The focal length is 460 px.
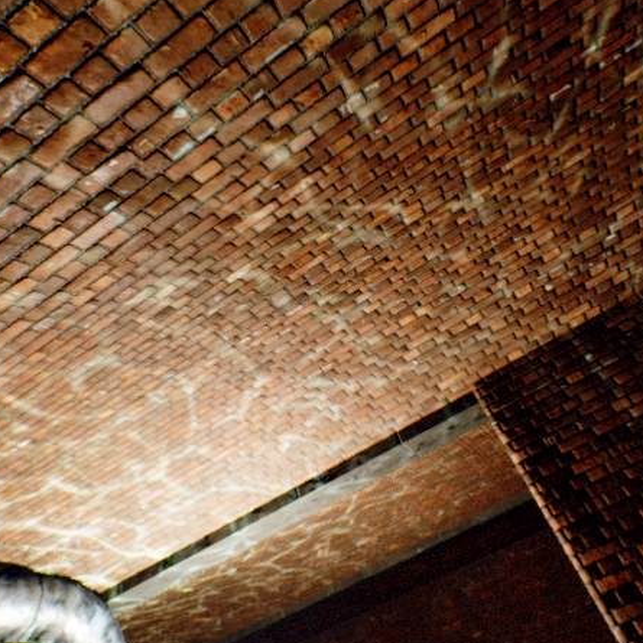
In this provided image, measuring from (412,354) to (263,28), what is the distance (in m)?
2.98

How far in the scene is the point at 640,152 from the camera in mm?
3166

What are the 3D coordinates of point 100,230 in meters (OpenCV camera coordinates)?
(-1.13, -0.48, 2.36)

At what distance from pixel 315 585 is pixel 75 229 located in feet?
29.9

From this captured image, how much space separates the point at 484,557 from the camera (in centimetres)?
1273

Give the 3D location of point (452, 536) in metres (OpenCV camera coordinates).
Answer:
(2.44, 3.93, 8.87)

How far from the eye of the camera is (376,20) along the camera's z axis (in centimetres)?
193

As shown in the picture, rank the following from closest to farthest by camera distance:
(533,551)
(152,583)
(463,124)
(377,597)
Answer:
(463,124)
(152,583)
(533,551)
(377,597)

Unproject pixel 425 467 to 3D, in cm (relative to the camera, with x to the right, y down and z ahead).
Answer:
(154, 212, 699)

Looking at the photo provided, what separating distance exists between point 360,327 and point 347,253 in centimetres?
83

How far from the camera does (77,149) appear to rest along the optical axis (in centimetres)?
194

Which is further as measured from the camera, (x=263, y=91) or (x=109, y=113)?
(x=263, y=91)

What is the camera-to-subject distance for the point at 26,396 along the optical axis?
131 inches

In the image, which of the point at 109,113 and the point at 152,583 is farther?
the point at 152,583

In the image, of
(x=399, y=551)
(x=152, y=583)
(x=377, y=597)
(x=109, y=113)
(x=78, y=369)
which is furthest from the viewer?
(x=377, y=597)

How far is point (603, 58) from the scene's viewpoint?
2.53 meters

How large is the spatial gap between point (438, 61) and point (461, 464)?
21.2ft

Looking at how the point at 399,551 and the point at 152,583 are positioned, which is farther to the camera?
the point at 399,551

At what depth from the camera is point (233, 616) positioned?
380 inches

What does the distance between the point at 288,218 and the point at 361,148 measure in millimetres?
606

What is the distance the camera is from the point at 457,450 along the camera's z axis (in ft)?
22.4

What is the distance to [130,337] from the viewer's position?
3175 millimetres

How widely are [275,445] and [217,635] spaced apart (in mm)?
7671
